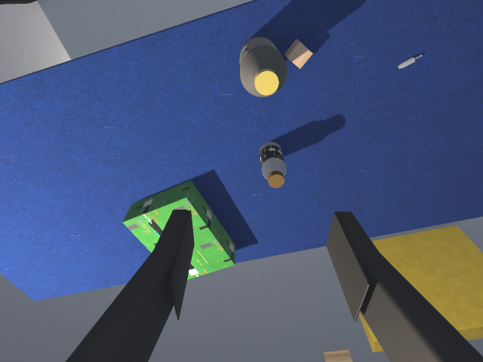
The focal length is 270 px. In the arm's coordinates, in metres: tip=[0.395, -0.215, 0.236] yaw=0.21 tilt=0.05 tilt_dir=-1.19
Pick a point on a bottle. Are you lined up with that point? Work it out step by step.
Bottle: at (263, 65)
Where the gripper would land: (246, 72)
Error right in the image: about 0.021 m
Error up in the image: about 0.012 m
Image right, in the arm's axes = (cos(yaw), sin(yaw)) = (cos(0.21), sin(0.21)) = (0.978, 0.208)
Image up, in the arm's axes = (-sin(yaw), cos(yaw)) = (-0.208, 0.978)
Move = error right * image right + error up * image up = 0.021 * (0.978, 0.208) + 0.012 * (-0.208, 0.978) = (0.018, 0.016) m
New position = tip + move = (0.395, -0.215) + (0.018, 0.016) = (0.413, -0.199) m
Distance to move = sqrt(0.018^2 + 0.016^2) = 0.024 m
Lined up (within 0.02 m)? 0.024 >= 0.02, so no
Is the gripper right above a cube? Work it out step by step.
Cube: at (298, 53)
Where the gripper would land: (246, 72)
Error right in the image: about 0.091 m
Error up in the image: about 0.007 m
Image right, in the arm's axes = (cos(yaw), sin(yaw)) = (cos(0.21), sin(0.21)) = (0.978, 0.208)
Image up, in the arm's axes = (-sin(yaw), cos(yaw)) = (-0.208, 0.978)
Move = error right * image right + error up * image up = 0.091 * (0.978, 0.208) + 0.007 * (-0.208, 0.978) = (0.088, 0.026) m
New position = tip + move = (0.395, -0.215) + (0.088, 0.026) = (0.483, -0.189) m
Distance to move = sqrt(0.088^2 + 0.026^2) = 0.092 m
Lined up (within 0.02 m)? 0.092 >= 0.02, so no
